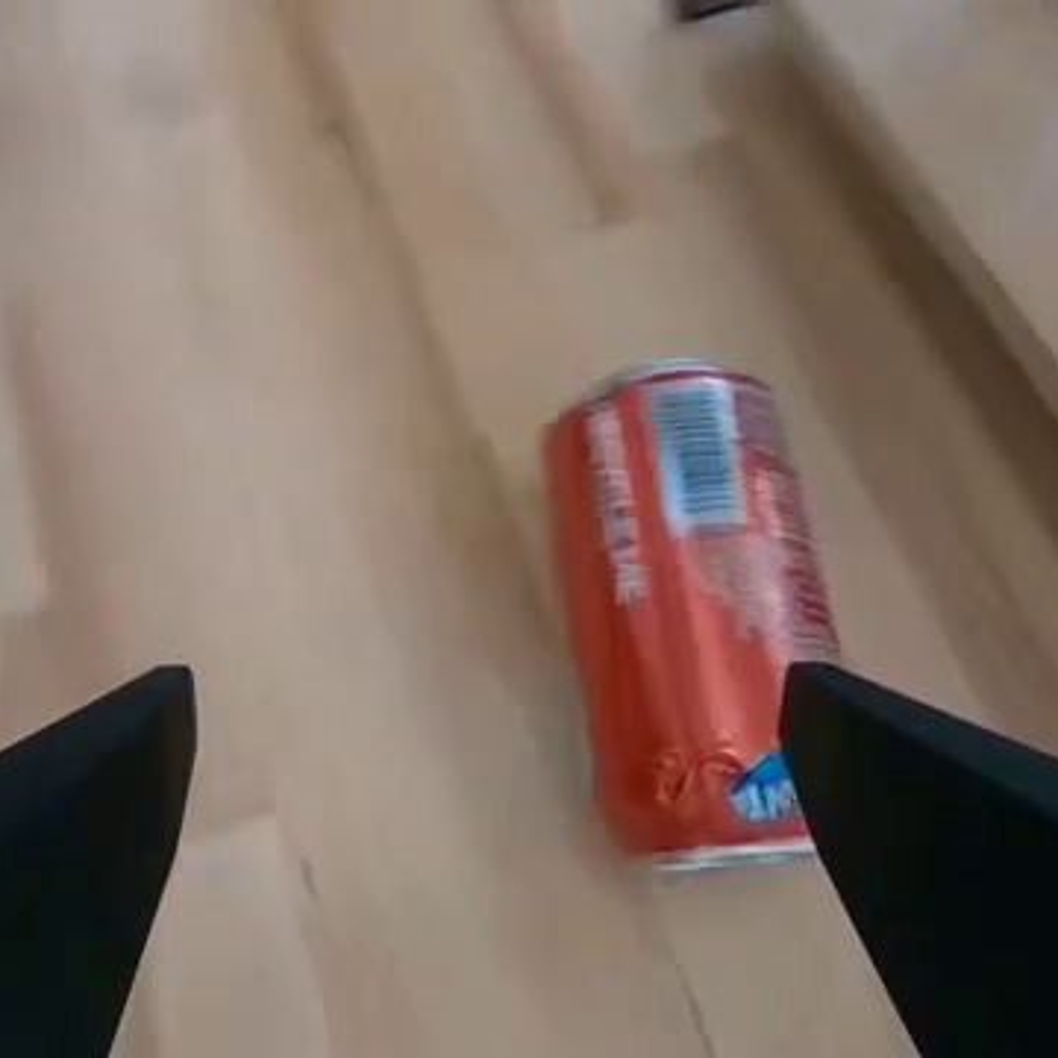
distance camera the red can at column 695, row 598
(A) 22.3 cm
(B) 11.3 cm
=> (A)
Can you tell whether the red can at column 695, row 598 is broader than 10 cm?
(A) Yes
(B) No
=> (B)
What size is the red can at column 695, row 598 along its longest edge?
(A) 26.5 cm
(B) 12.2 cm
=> (B)
